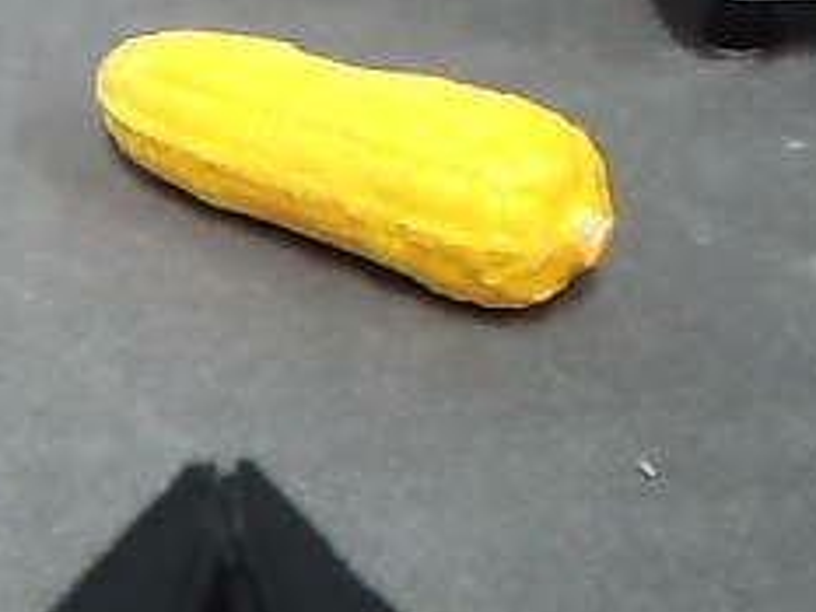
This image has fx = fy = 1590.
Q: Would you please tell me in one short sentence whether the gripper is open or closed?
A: The gripper is closed, or very nearly so, with its fingertips close together.
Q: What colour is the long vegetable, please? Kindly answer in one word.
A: Yellow
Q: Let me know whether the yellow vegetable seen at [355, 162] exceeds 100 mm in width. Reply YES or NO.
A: NO.
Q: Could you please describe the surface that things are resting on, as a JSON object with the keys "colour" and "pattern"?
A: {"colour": "grey", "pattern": "plain"}
